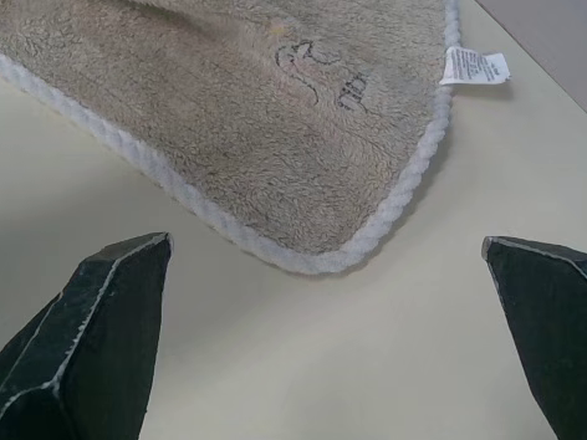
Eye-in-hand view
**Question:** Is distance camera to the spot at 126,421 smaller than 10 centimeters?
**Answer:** Yes

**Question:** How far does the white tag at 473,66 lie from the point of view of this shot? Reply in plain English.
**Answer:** The depth is 25.4 centimeters.

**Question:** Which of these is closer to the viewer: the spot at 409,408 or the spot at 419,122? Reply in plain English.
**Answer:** The spot at 409,408 is the nearer one.

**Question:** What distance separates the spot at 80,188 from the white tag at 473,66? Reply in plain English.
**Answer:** 20.1 centimeters or so.

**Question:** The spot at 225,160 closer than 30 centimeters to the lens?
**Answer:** Yes

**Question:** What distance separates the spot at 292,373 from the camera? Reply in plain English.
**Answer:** Maybe 18.1 centimeters.

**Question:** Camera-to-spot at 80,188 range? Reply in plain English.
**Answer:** I'd say 19.3 centimeters.

